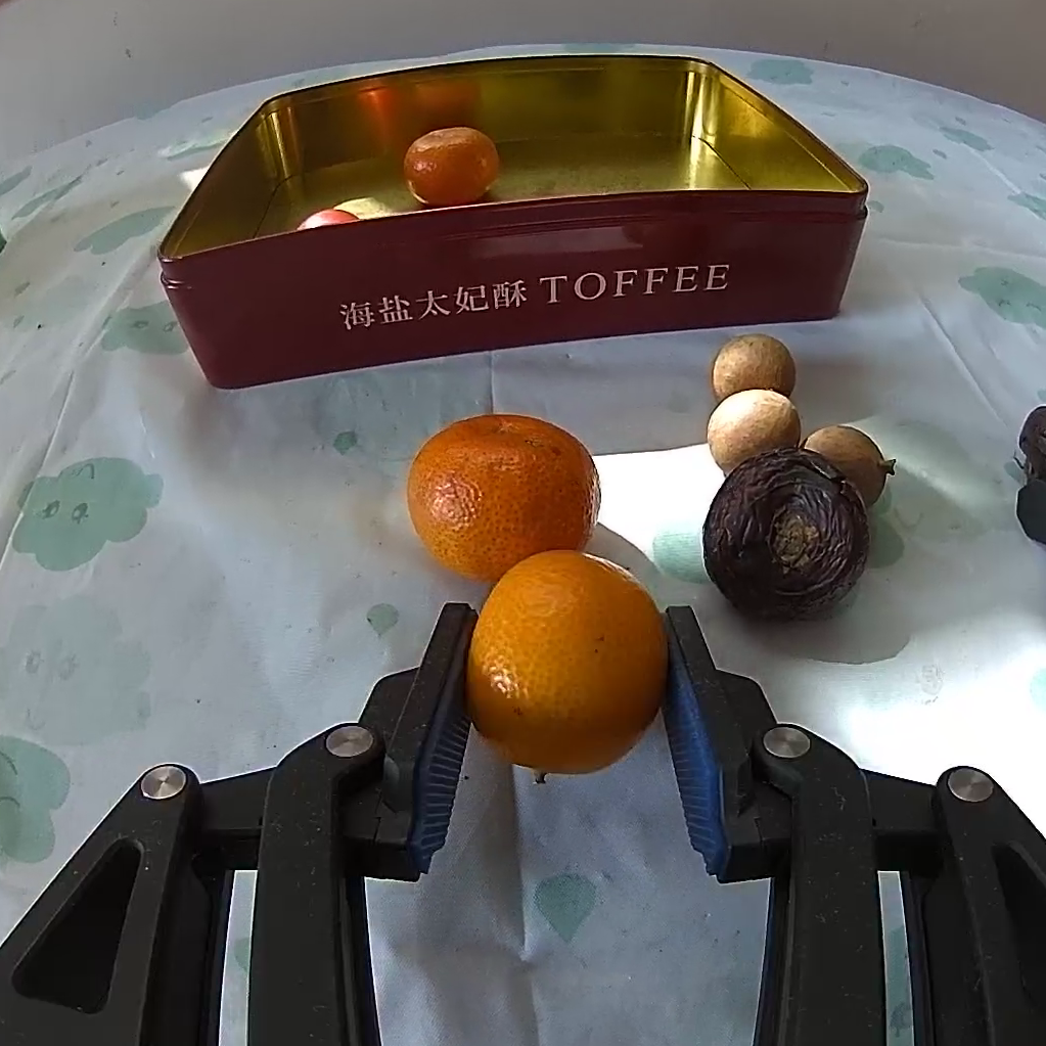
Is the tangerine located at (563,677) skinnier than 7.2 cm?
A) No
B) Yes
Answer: B
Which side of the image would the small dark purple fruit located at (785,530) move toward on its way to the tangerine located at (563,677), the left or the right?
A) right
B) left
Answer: B
